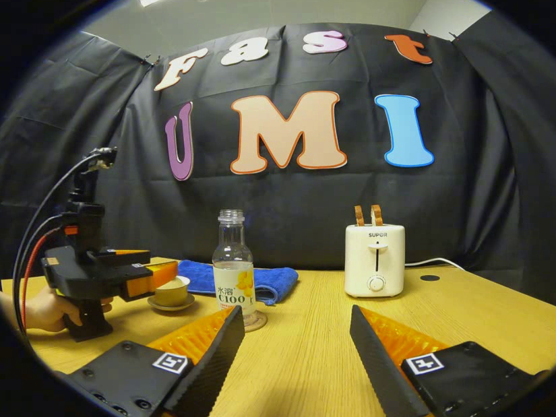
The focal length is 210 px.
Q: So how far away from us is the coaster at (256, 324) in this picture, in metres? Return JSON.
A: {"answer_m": 0.289}
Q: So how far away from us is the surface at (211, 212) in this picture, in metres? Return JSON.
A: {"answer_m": 0.679}
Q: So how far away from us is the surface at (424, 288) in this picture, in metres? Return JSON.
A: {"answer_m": 0.372}
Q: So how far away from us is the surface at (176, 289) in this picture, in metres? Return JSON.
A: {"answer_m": 0.315}
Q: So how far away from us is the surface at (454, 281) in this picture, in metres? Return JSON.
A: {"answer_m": 0.371}
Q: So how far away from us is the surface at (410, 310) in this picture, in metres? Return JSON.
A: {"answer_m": 0.288}
